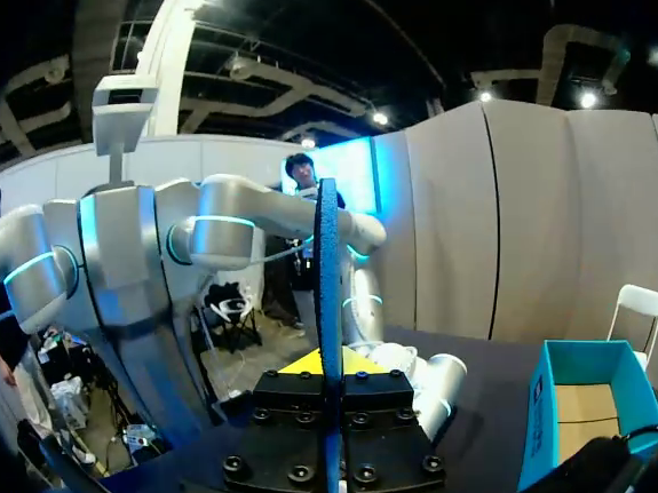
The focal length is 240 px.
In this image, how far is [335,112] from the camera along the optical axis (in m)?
4.637

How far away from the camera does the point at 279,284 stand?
3061 millimetres

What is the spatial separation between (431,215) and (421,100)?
371.2 cm

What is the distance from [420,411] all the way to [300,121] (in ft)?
17.787

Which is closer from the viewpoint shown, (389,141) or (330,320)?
(330,320)

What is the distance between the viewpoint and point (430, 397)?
0.333 m

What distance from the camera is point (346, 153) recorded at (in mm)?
1983

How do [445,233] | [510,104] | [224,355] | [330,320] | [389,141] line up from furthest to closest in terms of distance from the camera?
[224,355] → [389,141] → [445,233] → [510,104] → [330,320]

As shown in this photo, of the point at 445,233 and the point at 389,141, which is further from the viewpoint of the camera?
the point at 389,141

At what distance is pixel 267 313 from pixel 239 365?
1.207 m

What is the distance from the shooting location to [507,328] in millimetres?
1206

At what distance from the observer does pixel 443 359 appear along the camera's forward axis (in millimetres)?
401

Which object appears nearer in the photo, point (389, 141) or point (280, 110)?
point (389, 141)

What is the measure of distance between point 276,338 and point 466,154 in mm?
2436

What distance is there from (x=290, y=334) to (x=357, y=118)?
14.815ft

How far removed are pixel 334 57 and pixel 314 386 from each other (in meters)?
4.580

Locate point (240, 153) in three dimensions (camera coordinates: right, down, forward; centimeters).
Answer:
(-124.4, -132.0, 307.5)

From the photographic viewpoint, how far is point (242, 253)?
42.7 centimetres

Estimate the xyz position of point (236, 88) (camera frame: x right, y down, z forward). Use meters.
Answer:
(-1.668, -2.857, 3.423)

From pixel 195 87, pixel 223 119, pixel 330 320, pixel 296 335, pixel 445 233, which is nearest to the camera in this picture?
pixel 330 320

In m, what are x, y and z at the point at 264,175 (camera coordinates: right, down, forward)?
(-0.945, -1.053, 3.372)

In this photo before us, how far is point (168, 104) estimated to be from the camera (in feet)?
7.730

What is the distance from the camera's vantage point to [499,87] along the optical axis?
2.865 m
